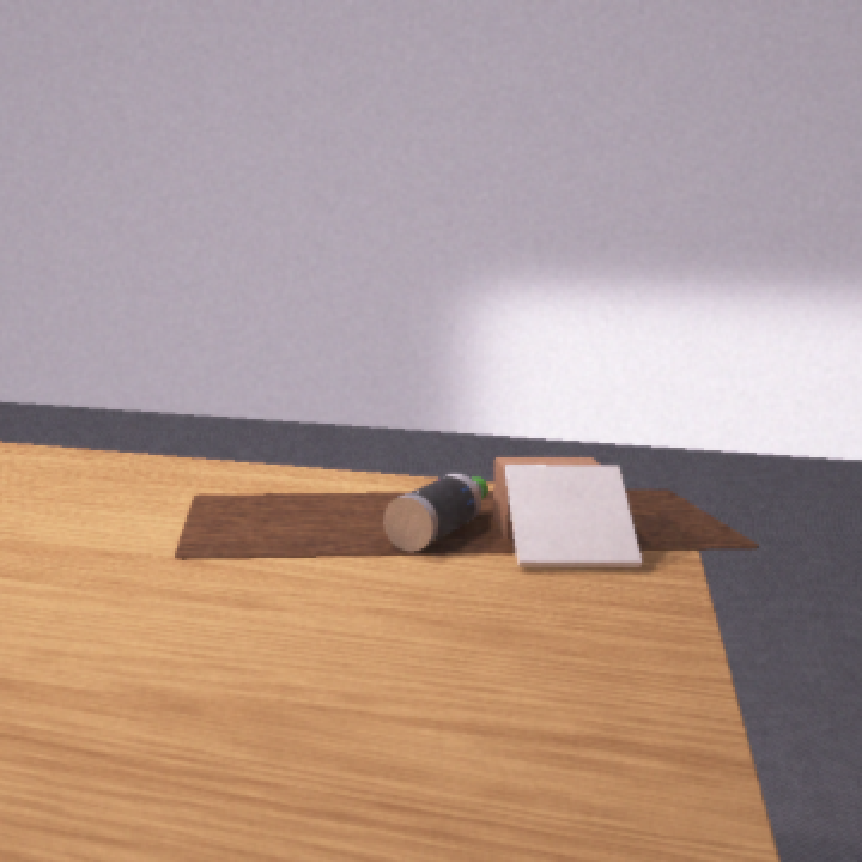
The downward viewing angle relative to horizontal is 11 degrees.
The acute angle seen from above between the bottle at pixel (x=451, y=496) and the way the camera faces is 27 degrees.
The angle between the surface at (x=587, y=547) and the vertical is 51 degrees.
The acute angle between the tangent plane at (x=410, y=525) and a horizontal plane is 90 degrees.
